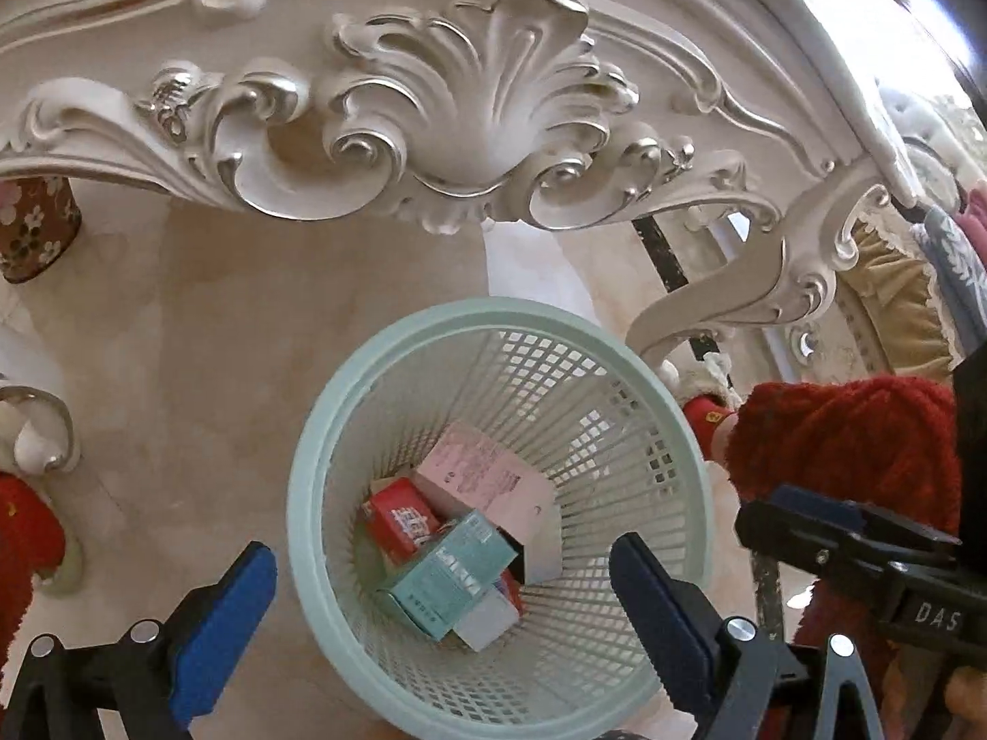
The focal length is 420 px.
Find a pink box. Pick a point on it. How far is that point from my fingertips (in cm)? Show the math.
Where the fingertips would meet: at (439, 541), depth ≈ 13.1 cm
Pink box: at (466, 471), depth ≈ 32.0 cm
Ahead = object depth - fingertip depth = 32.0 - 13.1 = 18.9 cm
Right of the fingertips ≈ 2.0 cm
Down from the fingertips ≈ -0.5 cm
Total distance = √(ahead² + right² + down²) = √(18.9² + 2.0² + (-0.5)²) = 19.0 cm
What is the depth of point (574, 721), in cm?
17.3
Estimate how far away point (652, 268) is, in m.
0.691
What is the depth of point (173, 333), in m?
0.410
